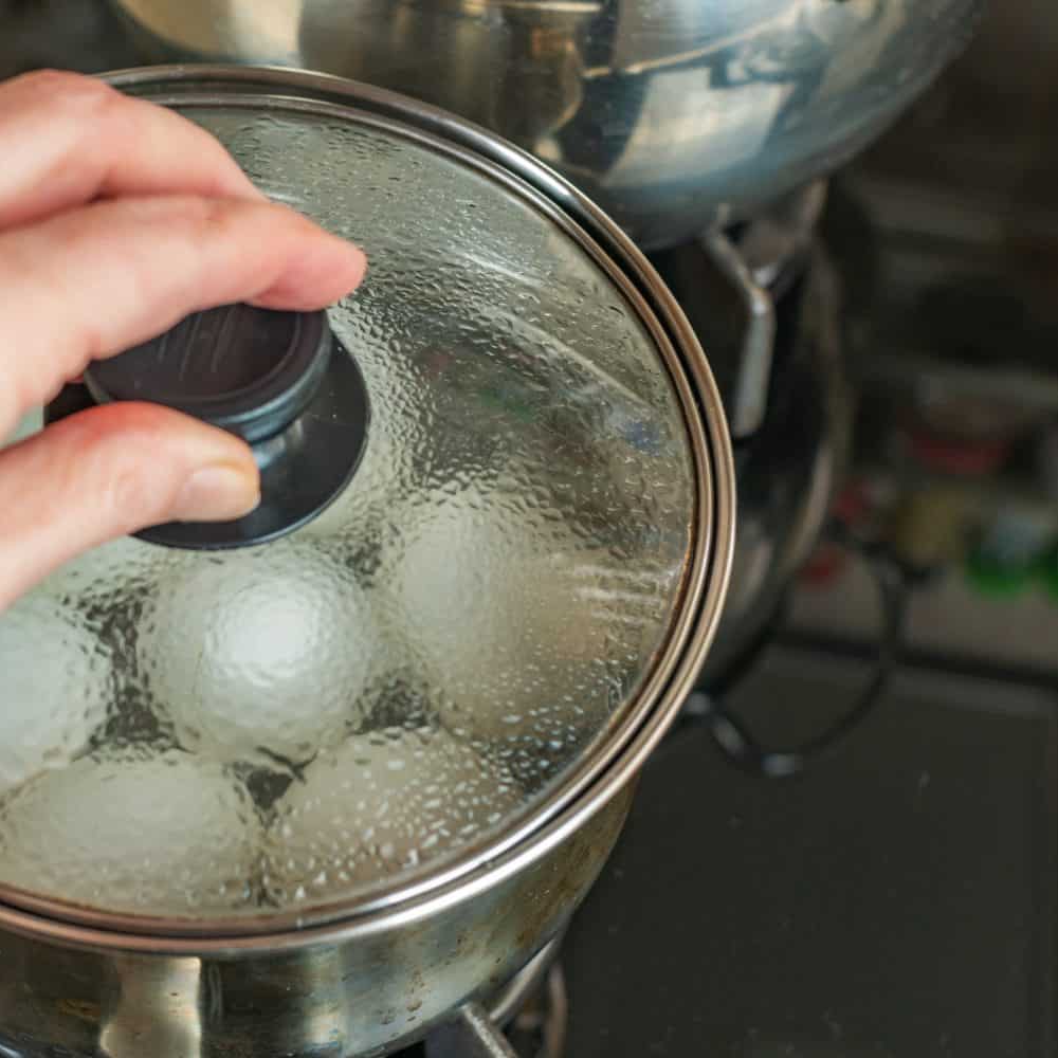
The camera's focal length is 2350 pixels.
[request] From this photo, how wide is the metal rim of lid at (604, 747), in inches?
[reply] about 6.4 inches
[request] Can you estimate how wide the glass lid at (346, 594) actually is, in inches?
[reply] about 6.5 inches
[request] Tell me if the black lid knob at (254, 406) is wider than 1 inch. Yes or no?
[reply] yes
